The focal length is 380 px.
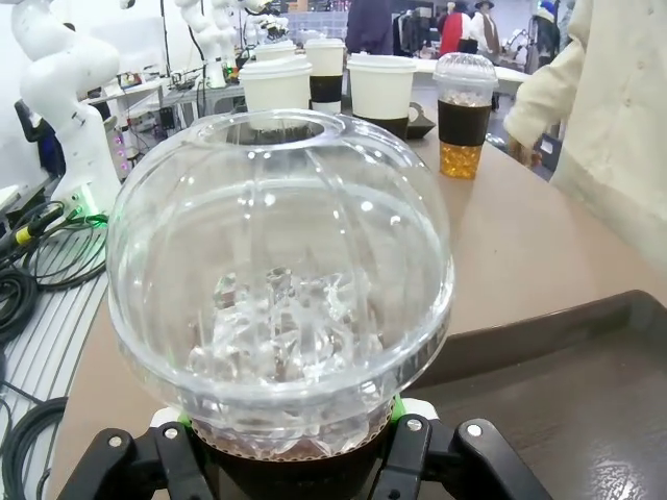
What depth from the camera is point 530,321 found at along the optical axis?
0.240 m

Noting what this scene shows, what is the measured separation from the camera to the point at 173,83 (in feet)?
7.572

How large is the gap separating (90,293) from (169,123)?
204.1cm

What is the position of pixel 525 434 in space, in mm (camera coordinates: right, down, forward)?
(118, 108, 194)

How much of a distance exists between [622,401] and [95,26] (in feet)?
9.645

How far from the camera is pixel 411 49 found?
20.176 ft

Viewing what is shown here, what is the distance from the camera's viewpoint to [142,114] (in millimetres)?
2534

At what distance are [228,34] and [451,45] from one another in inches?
158.09

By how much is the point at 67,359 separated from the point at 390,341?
52.5 cm

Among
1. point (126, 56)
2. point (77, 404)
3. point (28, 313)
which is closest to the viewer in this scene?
point (77, 404)

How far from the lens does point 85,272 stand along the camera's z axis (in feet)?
1.874

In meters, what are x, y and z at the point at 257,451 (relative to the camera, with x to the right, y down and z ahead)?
(-0.019, 0.048, 0.086)

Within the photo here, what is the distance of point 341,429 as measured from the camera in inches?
3.45

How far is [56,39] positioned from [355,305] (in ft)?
2.866

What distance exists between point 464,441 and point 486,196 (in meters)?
0.440

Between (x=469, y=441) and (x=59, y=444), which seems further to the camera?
(x=59, y=444)

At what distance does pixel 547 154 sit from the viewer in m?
2.865

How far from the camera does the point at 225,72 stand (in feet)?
7.385

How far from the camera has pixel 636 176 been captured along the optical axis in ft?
1.349

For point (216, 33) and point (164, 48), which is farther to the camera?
point (164, 48)

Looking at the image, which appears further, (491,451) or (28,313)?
(28,313)

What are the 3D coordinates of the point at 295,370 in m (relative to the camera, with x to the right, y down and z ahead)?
(-0.008, 0.023, 0.078)

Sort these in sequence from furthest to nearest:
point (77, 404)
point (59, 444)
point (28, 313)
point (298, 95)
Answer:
point (28, 313) > point (298, 95) > point (77, 404) > point (59, 444)
